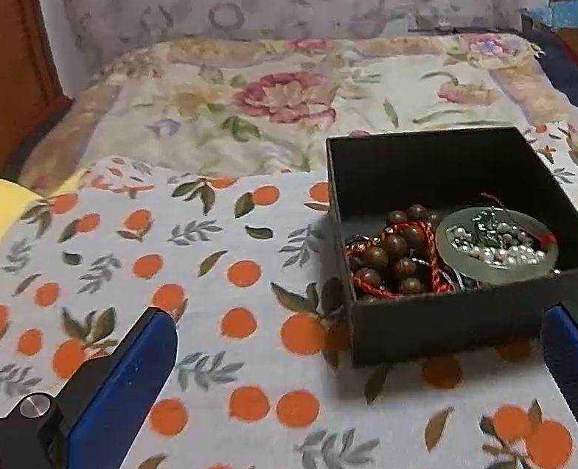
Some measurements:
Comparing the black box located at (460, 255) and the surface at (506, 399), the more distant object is the black box located at (460, 255).
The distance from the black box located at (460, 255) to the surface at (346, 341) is 7.6 cm.
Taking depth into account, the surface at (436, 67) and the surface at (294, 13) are 101.4 cm apart.
